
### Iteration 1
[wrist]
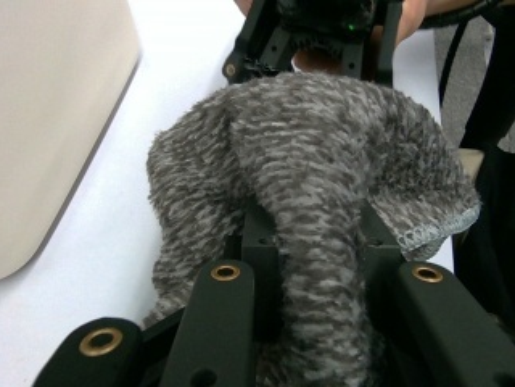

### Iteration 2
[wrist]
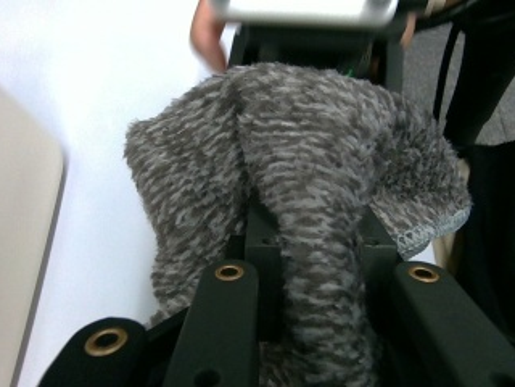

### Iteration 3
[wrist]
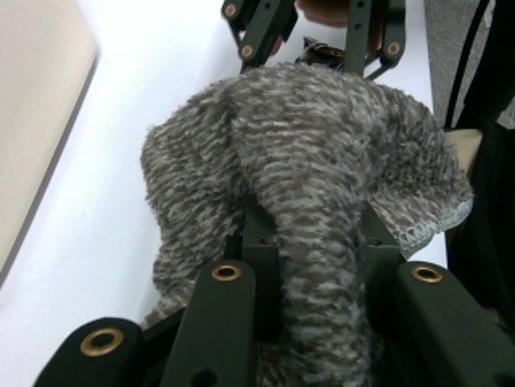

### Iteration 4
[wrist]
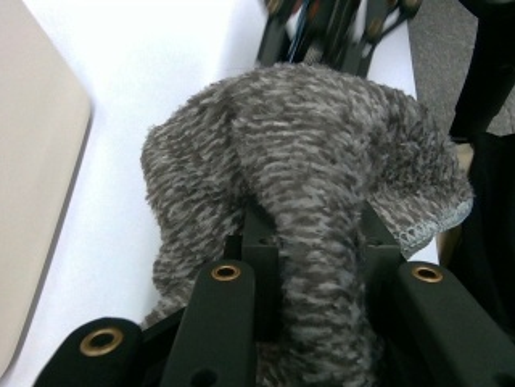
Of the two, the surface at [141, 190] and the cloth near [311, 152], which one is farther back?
The surface at [141, 190].
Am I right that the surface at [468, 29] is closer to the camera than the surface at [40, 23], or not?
No.
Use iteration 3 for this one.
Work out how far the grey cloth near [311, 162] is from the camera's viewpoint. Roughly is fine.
8 centimetres.
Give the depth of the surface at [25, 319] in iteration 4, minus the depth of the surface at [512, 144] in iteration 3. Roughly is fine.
-11 centimetres.
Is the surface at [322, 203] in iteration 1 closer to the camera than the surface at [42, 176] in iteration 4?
Yes.
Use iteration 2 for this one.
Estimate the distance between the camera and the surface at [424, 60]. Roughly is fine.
112 centimetres.
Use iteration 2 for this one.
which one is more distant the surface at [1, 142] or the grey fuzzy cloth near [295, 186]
The surface at [1, 142].
